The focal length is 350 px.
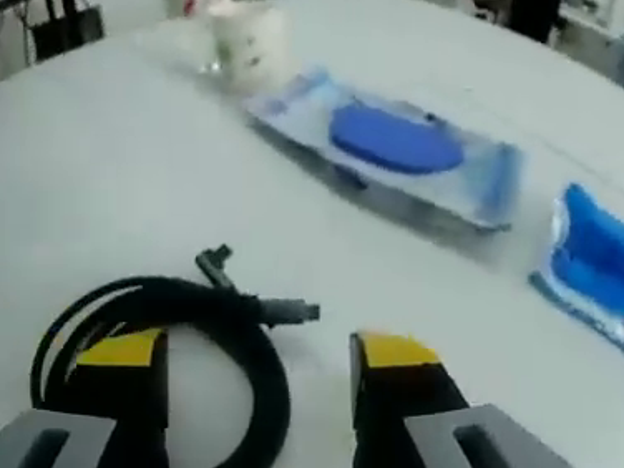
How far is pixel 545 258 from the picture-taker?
0.596ft

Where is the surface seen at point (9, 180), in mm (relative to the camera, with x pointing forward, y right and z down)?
(199, -236, -34)

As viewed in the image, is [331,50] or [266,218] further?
[331,50]

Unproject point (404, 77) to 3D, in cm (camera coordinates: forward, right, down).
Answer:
(36.7, 11.1, -17.4)

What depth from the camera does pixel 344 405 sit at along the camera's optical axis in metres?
0.13

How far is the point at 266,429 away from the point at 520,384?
0.395 feet

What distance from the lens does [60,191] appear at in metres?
0.20

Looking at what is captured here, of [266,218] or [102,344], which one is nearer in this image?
[102,344]

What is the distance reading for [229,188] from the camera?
0.22 meters

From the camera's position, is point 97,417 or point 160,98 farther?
point 160,98

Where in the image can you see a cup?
[249,43]

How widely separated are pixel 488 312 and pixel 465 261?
35mm

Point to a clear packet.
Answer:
(407,145)

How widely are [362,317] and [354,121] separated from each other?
15.6 cm

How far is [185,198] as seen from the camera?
20.7cm

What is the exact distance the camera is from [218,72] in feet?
1.11

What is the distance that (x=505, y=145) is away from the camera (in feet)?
0.74

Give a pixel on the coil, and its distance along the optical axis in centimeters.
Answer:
(271, 402), 12.5 centimeters

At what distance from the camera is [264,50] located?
279 millimetres

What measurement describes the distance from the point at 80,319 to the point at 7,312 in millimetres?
49

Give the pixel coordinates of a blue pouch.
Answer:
[609, 273]
